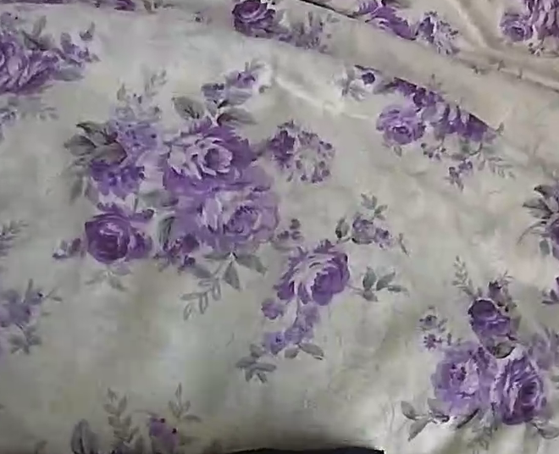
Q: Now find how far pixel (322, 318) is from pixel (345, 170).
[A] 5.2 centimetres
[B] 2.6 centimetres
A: A
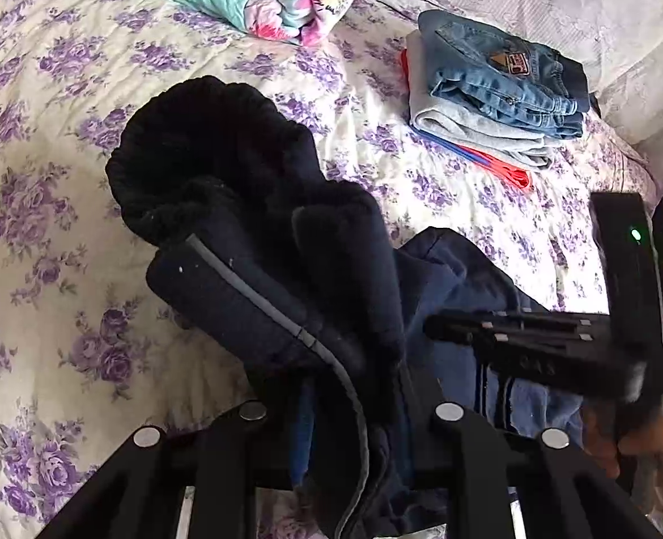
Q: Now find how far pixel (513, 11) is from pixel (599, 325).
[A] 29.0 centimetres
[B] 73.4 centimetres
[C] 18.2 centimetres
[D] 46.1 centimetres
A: B
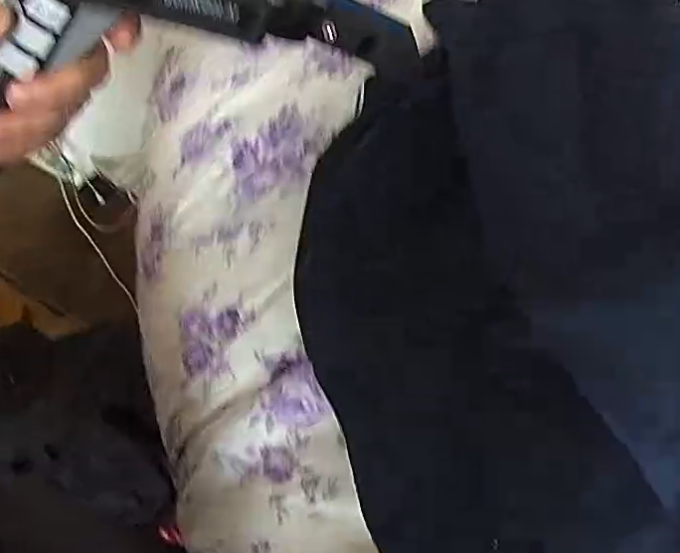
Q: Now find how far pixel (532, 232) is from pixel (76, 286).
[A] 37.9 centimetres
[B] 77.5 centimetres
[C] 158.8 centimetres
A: C
